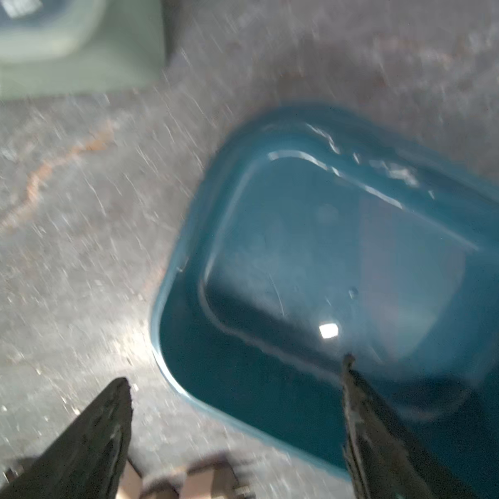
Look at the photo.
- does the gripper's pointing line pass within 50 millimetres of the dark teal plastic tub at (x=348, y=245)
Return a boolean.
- False
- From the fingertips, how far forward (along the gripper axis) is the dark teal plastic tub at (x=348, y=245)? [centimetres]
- Something like 12.3 centimetres.
